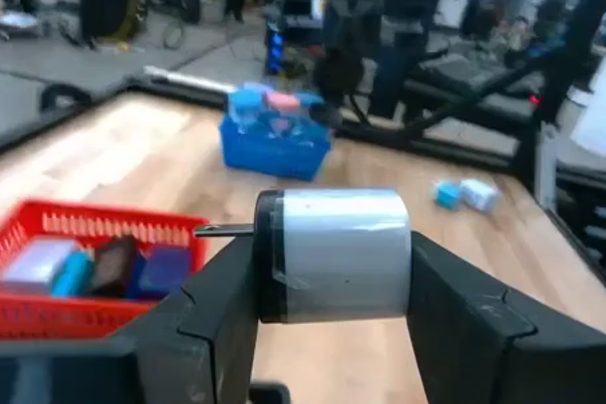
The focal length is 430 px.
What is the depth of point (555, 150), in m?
0.714
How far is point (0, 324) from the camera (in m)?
0.273
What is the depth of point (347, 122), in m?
0.811
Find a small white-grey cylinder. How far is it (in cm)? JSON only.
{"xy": [348, 250], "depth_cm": 9.0}
